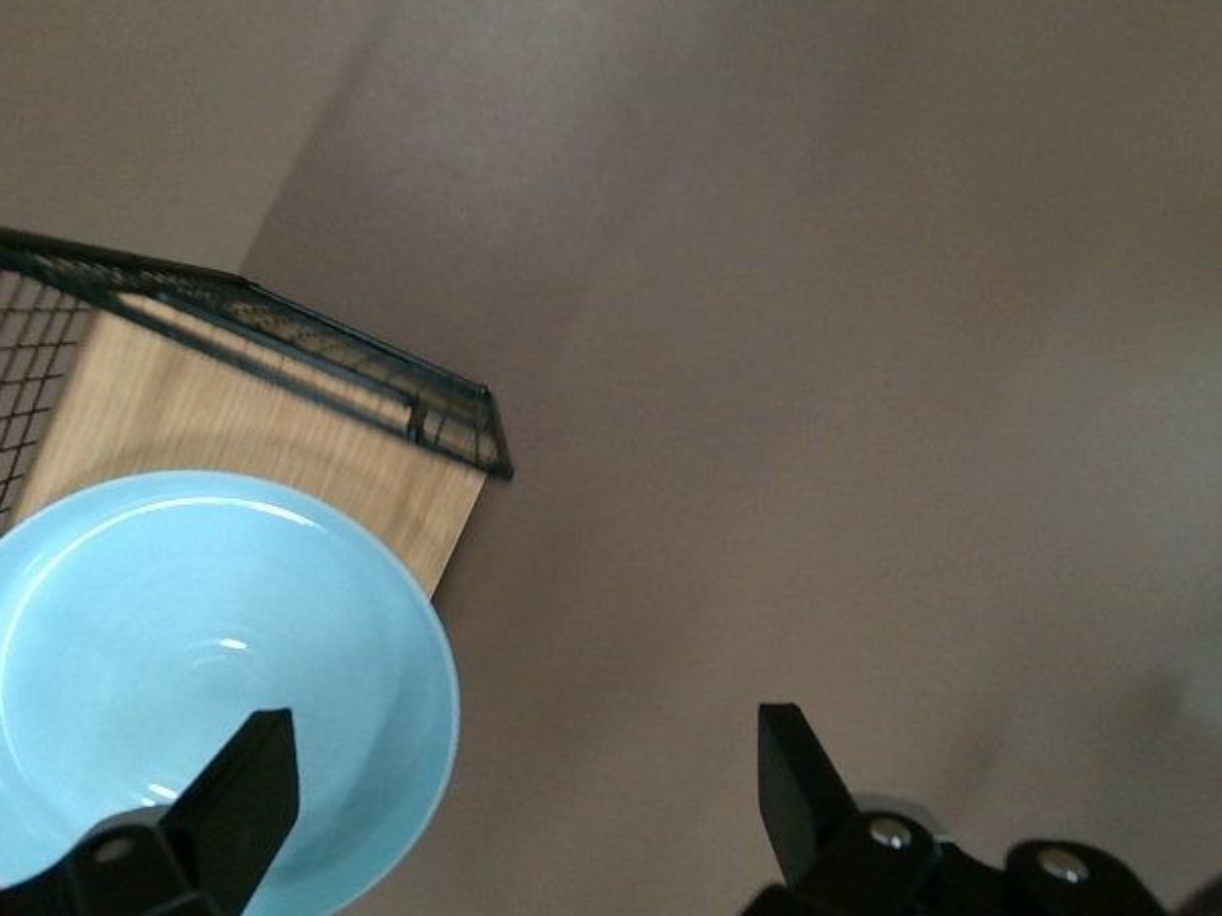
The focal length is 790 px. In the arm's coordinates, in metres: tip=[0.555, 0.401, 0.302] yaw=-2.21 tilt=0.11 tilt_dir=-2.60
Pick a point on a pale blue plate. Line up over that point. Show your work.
Pale blue plate: at (161, 606)
Going straight down, the gripper lands at: (503, 454)
Error right in the image ~ -0.128 m
Error up in the image ~ -0.022 m
Image right, in the arm's axes = (cos(yaw), sin(yaw)) = (cos(-2.21), sin(-2.21)) = (-0.597, -0.803)
Image up, in the arm's axes = (-sin(yaw), cos(yaw)) = (0.803, -0.597)
Move = error right * image right + error up * image up = -0.128 * (-0.597, -0.803) + (-0.022) * (0.803, -0.597) = (0.059, 0.116) m
New position = tip + move = (0.555, 0.401) + (0.059, 0.116) = (0.614, 0.517) m
Length of the move = sqrt(0.059**2 + 0.116**2) = 0.130 m
Lined up before moving (within 0.02 m)? 0.130 >= 0.02, so no
